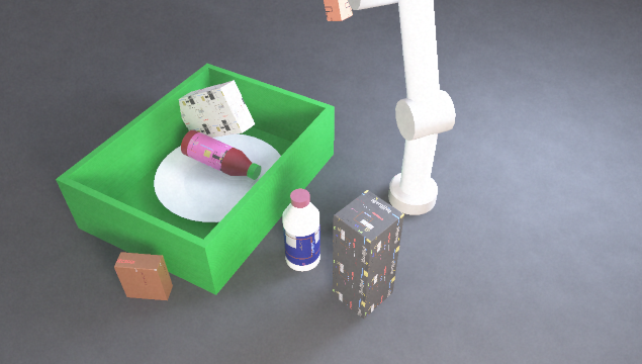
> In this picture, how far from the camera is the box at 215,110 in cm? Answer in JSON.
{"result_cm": 109.0}
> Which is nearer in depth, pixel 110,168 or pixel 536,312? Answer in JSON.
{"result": "pixel 536,312"}
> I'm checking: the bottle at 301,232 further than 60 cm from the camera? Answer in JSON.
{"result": true}
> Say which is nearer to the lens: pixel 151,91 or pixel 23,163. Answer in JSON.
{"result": "pixel 23,163"}
